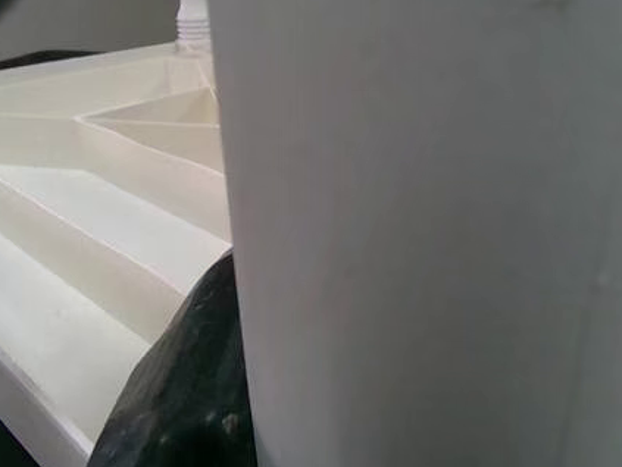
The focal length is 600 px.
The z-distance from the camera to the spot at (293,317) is 57 mm.
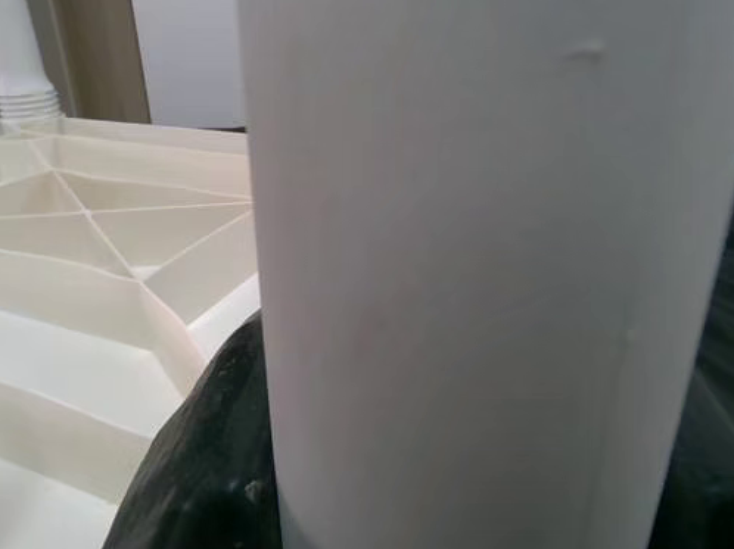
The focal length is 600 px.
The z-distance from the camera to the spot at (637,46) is 46 mm.
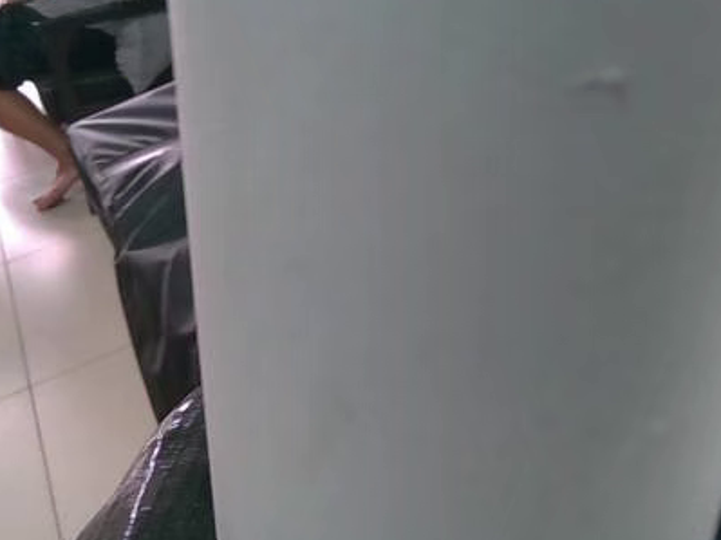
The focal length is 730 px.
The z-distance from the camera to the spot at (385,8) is 49 mm.
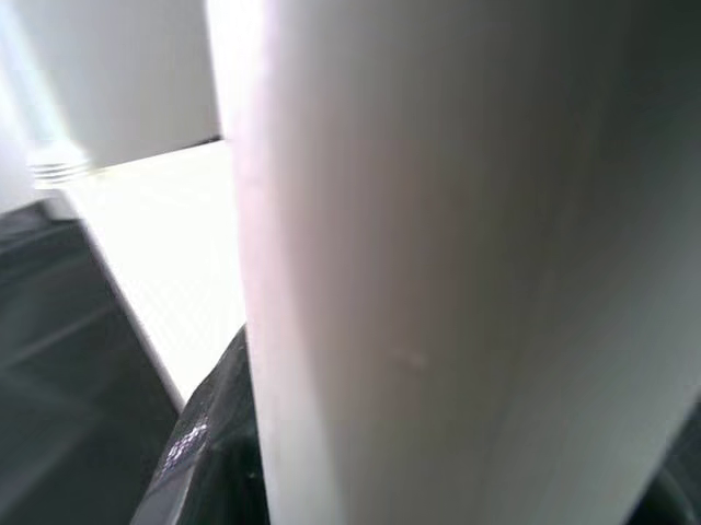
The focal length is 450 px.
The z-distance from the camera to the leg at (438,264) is 45 mm.
